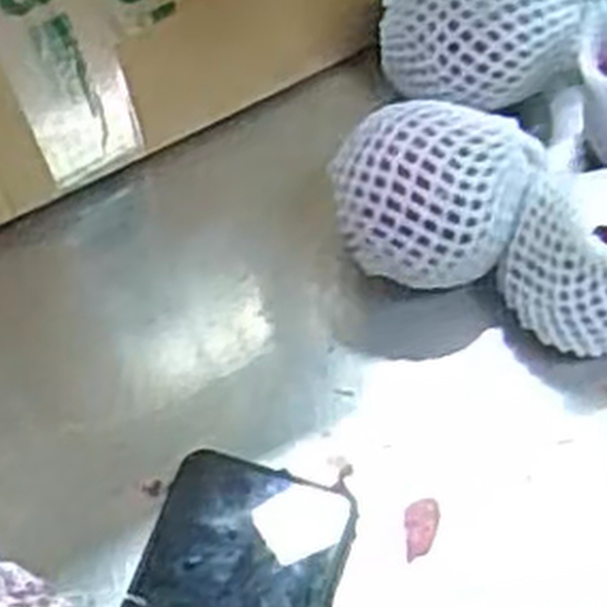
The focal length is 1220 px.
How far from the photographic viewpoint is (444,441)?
527mm

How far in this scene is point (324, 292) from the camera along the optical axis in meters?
0.561

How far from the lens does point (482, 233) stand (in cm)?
50.8

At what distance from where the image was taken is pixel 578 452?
0.519 metres

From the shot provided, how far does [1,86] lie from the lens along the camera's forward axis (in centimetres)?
50.5

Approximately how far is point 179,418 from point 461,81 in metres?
0.199

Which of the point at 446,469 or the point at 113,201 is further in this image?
the point at 113,201

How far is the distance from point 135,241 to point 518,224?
0.188 meters

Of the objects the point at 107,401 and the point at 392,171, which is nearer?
the point at 392,171

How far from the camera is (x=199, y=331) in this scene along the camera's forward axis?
0.564m

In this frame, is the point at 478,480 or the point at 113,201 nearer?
the point at 478,480

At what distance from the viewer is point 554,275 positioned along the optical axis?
50.8 centimetres

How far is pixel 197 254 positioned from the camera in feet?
1.915

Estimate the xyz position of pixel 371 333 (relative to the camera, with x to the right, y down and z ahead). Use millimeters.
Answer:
(31, 14, 554)

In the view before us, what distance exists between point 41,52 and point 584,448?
279 millimetres

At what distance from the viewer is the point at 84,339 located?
1.859 feet

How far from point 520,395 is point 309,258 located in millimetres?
117

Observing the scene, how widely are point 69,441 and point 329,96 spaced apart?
0.212m

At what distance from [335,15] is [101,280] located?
6.64 inches

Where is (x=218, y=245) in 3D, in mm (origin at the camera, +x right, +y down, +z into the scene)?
(-40, -27, 584)

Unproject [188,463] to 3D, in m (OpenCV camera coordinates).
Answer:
(-0.049, 0.069, 0.524)
